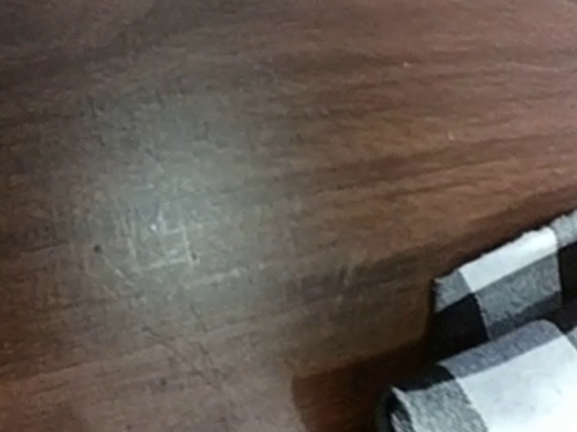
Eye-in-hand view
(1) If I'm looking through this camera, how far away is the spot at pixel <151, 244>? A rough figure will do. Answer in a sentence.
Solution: From the lens, the spot at pixel <151, 244> is about 160mm away.
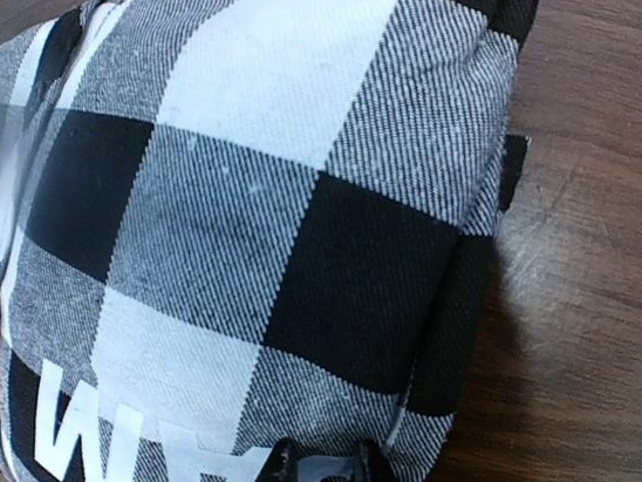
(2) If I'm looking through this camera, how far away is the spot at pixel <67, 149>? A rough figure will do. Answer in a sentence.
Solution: From the lens, the spot at pixel <67, 149> is about 84mm away.
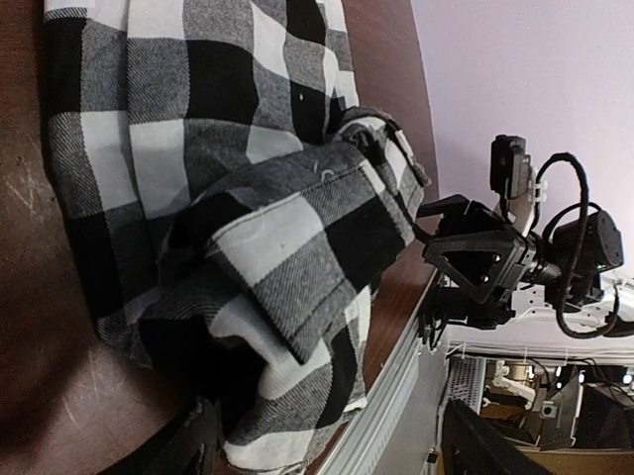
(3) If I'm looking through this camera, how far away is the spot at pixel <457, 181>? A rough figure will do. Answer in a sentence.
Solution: From the lens, the spot at pixel <457, 181> is about 698mm away.
